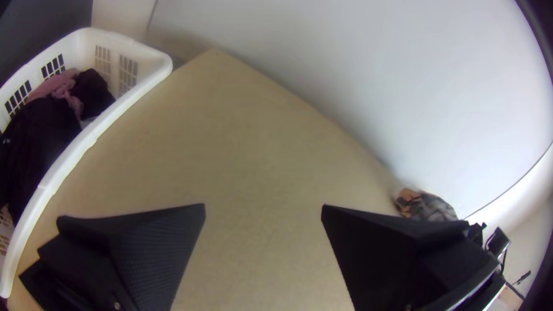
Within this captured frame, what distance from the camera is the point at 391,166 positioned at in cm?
67.0

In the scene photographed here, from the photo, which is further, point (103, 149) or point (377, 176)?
point (377, 176)

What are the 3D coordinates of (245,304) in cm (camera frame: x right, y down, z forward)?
(-2.1, 17.8, 19.5)

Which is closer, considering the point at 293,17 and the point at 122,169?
the point at 122,169

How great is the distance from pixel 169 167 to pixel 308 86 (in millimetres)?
492

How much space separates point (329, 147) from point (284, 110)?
0.438 ft

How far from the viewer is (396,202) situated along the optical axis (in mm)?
479

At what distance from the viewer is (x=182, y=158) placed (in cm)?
26.3

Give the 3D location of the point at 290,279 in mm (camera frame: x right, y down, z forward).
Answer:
(38, 167, 239)

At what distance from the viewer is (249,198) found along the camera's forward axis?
11.00 inches

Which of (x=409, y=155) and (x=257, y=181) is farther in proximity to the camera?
(x=409, y=155)

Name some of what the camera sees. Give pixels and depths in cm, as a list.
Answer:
- white plastic basket [150,53]: 32.8 cm

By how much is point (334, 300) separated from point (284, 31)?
0.640m

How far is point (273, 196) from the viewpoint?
301mm

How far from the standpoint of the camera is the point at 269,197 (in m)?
0.296

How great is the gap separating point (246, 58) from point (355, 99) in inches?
14.47

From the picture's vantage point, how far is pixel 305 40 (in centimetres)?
48.3

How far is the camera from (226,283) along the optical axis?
0.202m
